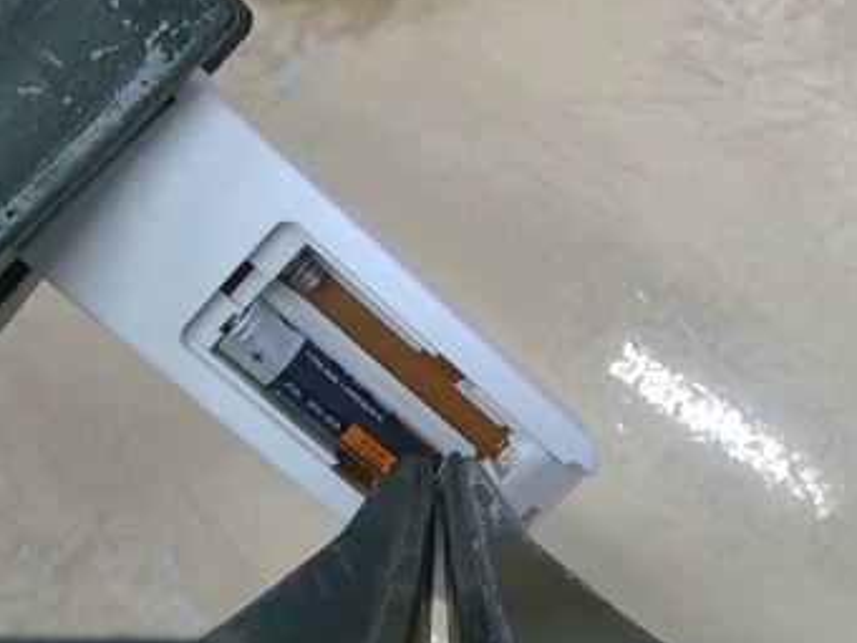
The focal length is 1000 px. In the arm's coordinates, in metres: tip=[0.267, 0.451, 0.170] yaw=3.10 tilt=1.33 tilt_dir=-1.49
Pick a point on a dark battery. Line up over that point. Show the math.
Dark battery: at (260, 344)
Where the gripper would land: (678, 631)
Gap right in the image: about -0.015 m
Gap up in the image: about 0.014 m
Image right, in the arm's axes = (cos(yaw), sin(yaw)) = (cos(3.10), sin(3.10)) = (-0.999, 0.042)
Image up, in the arm's axes = (-sin(yaw), cos(yaw)) = (-0.042, -0.999)
Move = gap right * image right + gap up * image up = -0.015 * (-0.999, 0.042) + 0.014 * (-0.042, -0.999) = (0.014, -0.015) m
Target = tip + move = (0.267, 0.451) + (0.014, -0.015) = (0.281, 0.436) m
Length of the move = sqrt(0.014^2 + (-0.015)^2) = 0.021 m
Already lined up (within 0.02 m)? 0.021 >= 0.02, so no
